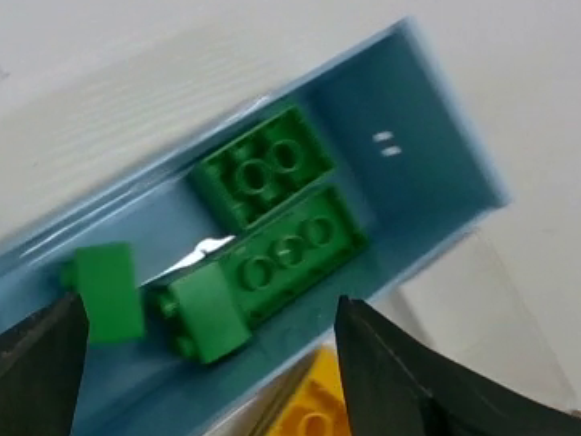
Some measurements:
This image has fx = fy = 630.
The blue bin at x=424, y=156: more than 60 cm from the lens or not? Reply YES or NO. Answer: NO
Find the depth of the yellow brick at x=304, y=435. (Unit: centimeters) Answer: 23.7 cm
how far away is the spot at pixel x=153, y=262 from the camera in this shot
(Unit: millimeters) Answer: 244 mm
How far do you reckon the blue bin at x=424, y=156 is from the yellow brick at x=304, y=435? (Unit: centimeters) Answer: 11.5 cm
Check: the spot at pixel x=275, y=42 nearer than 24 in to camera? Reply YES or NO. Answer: YES
